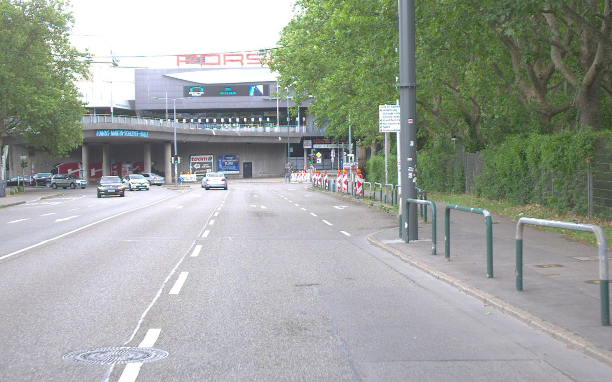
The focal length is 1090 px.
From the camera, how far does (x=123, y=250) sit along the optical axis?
21.2 meters

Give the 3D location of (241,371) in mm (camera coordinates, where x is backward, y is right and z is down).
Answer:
(-8406, -485, 1411)

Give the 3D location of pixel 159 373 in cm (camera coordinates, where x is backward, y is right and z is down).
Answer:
(-829, -110, 141)

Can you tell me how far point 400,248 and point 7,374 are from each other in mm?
13102

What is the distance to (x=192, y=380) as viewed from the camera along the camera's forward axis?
8129 mm

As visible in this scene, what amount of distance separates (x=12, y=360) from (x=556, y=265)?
9532 mm

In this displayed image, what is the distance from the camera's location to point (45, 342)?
32.3 ft

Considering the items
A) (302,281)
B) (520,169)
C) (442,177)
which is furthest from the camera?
(442,177)

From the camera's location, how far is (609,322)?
411 inches

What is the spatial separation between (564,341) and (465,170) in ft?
143

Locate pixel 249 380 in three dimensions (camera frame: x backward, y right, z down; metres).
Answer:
(-8.14, -0.41, 1.44)

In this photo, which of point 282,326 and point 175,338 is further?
point 282,326

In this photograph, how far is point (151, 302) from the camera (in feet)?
42.0

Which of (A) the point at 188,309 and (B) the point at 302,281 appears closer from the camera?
(A) the point at 188,309

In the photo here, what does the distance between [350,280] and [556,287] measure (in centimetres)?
328

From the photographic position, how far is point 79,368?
27.8 feet

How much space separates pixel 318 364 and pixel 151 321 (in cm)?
282

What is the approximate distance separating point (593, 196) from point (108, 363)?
20.2 meters

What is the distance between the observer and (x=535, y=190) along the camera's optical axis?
1386 inches

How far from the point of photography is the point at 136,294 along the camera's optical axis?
13.6m

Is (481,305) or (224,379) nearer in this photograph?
(224,379)

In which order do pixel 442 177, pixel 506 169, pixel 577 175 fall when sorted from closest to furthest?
pixel 577 175 < pixel 506 169 < pixel 442 177

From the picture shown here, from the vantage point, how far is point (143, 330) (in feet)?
34.9
